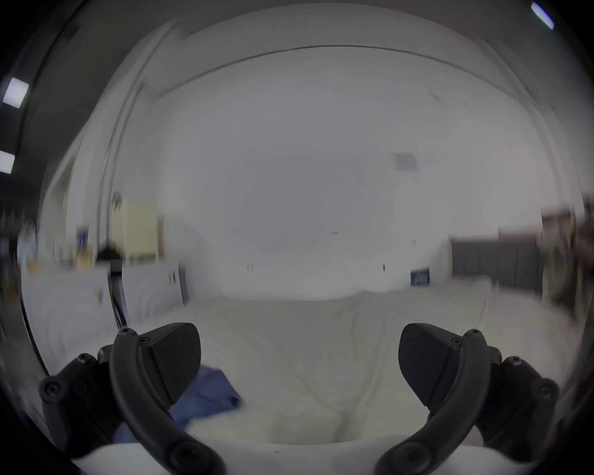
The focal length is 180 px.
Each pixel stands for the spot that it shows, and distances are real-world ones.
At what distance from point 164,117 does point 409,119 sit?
8.516ft

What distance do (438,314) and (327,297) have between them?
2.470 feet

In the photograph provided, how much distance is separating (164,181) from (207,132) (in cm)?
64.9

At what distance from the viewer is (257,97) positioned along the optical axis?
4.393 feet

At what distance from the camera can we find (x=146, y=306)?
0.841 m

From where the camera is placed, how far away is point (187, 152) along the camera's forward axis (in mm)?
1429

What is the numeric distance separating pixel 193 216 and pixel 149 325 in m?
1.027

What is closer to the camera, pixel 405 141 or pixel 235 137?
pixel 405 141

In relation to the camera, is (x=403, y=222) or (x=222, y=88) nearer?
(x=403, y=222)

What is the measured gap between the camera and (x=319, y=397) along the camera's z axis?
13.26 inches

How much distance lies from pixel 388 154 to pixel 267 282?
132.6 centimetres

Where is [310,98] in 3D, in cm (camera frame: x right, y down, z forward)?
(11.8, -118.7, 127.2)

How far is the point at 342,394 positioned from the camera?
13.40 inches

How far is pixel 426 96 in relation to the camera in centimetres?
111.9

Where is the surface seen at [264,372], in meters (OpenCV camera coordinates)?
(-0.095, 0.393, 0.436)

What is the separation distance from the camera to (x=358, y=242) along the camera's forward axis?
1.228m

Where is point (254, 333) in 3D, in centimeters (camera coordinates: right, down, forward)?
(-17.1, 38.6, 65.7)

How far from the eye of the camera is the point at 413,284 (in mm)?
1180

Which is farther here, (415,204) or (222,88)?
(222,88)

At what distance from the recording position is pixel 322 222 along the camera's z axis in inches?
49.61

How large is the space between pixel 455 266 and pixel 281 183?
1.471 meters
